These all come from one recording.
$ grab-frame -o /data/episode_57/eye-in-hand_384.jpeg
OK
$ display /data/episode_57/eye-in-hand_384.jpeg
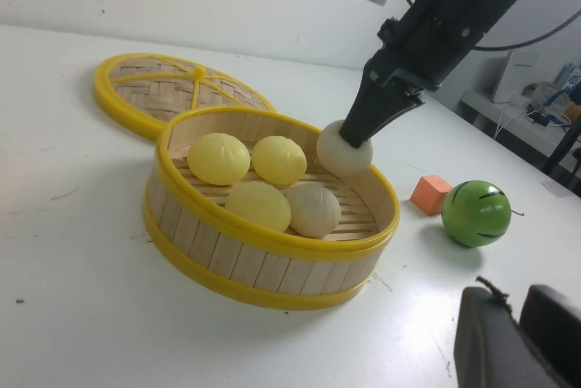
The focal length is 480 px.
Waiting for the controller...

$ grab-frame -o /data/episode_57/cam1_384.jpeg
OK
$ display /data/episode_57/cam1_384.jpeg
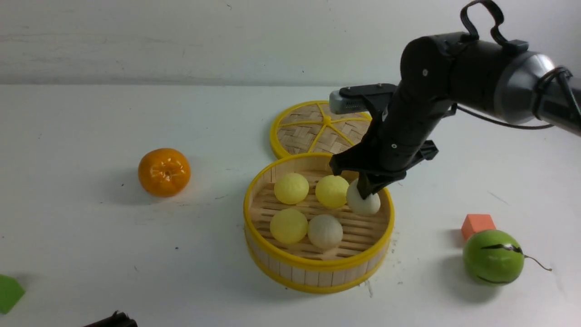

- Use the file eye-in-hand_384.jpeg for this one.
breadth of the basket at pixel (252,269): 20 centimeters
